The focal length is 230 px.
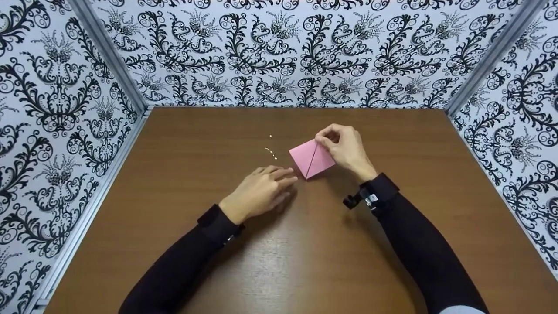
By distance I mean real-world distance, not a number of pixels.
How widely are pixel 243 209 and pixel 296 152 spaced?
0.23 metres

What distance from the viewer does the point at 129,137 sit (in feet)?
2.73

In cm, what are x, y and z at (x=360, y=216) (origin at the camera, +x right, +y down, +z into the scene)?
(21.7, 16.0, 59.2)

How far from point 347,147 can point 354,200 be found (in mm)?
124

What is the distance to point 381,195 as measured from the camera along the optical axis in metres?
0.48

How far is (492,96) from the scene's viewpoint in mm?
732

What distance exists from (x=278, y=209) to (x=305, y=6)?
548 millimetres

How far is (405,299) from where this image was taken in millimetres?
475

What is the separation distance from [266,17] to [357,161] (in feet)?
1.54

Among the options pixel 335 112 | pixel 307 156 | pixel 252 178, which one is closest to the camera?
pixel 252 178

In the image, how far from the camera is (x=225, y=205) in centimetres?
47.6

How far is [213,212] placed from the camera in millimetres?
473

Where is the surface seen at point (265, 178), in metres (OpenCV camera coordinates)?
(-0.028, 0.054, 0.512)

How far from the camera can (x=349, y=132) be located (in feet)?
1.74

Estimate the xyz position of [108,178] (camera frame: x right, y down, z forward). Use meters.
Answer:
(-0.538, 0.075, 0.724)

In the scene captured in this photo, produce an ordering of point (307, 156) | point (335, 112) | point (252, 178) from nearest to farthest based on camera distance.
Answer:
point (252, 178) → point (307, 156) → point (335, 112)

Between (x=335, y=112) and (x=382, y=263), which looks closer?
(x=382, y=263)

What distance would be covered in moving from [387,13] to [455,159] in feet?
1.59

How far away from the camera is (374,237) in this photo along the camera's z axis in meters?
0.56

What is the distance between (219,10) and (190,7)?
0.08 m

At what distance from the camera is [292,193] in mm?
632

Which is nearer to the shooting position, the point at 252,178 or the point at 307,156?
the point at 252,178
